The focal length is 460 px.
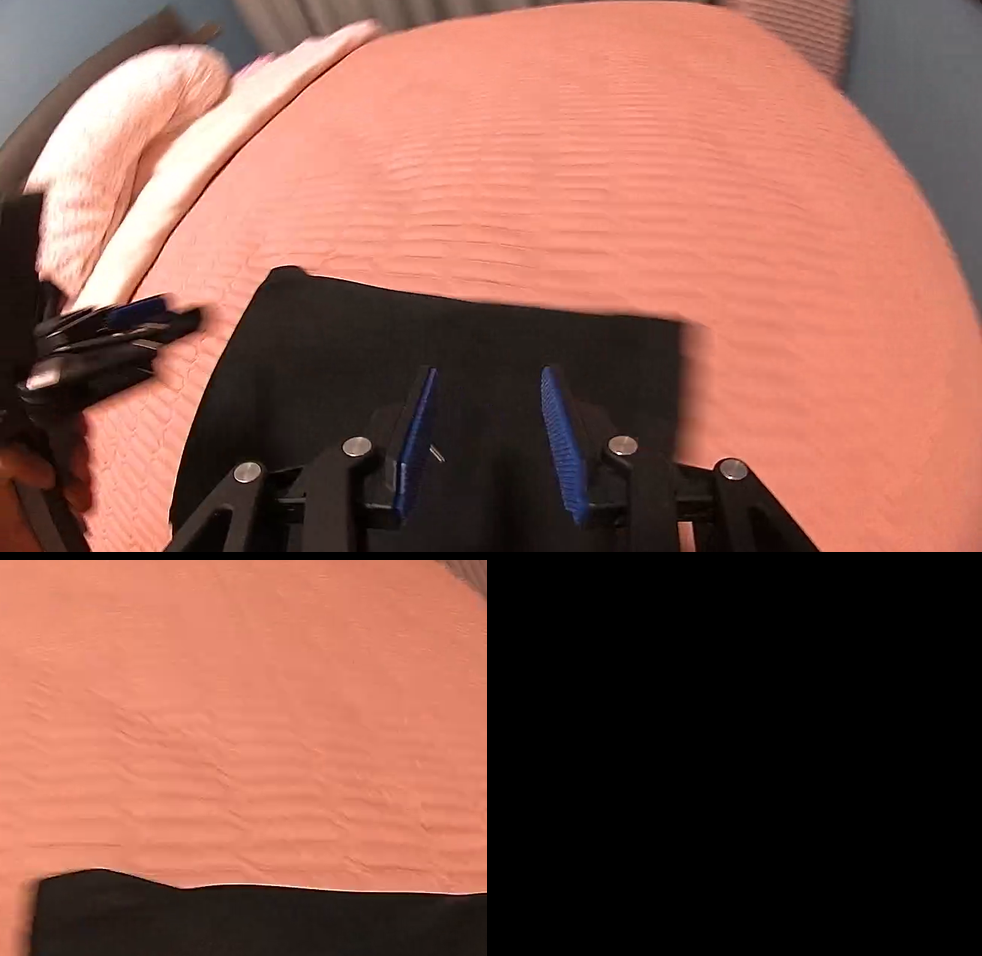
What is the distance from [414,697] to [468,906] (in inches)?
10.34

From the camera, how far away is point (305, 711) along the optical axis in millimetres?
428

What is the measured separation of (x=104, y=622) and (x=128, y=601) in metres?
0.072

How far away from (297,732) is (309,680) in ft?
0.311

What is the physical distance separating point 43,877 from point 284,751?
213 mm

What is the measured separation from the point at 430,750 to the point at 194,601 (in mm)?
353

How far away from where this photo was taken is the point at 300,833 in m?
0.317

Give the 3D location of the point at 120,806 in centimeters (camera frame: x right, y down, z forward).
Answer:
(-8.6, 3.3, 31.3)

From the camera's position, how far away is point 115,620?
1.750ft

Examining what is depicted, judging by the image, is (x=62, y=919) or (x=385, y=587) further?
(x=385, y=587)

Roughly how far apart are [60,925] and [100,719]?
19.9 centimetres

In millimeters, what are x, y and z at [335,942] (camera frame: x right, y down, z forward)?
(57, 101, 247)

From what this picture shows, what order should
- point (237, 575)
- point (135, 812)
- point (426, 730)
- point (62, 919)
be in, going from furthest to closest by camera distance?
point (237, 575) > point (426, 730) > point (135, 812) > point (62, 919)

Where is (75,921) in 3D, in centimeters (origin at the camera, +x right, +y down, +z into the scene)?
(-9.3, 9.0, 23.2)

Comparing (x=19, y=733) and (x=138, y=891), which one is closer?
(x=138, y=891)

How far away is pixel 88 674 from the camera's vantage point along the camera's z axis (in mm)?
433

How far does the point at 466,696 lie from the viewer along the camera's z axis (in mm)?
526

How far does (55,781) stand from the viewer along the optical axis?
0.322m

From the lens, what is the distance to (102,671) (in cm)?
44.2

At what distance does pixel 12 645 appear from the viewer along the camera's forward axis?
1.549 ft

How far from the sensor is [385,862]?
12.21 inches

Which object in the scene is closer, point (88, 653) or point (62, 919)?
point (62, 919)

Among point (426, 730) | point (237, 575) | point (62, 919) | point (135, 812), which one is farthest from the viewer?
point (237, 575)
